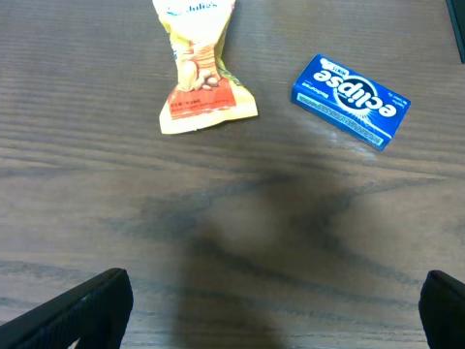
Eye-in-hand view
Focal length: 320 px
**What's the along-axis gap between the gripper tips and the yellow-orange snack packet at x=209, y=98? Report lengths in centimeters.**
Roughly 14.0 cm

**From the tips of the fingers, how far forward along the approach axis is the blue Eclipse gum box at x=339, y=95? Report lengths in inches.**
Roughly 5.8 in

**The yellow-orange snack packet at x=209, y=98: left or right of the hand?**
Left

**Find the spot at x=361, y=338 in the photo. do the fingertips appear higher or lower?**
Higher

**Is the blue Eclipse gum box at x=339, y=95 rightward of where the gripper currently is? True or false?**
True

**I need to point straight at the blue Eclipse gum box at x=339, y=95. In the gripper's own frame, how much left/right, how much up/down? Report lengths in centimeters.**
Right 4.5 cm, then up 2.6 cm

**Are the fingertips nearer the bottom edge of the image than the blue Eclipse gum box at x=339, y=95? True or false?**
True

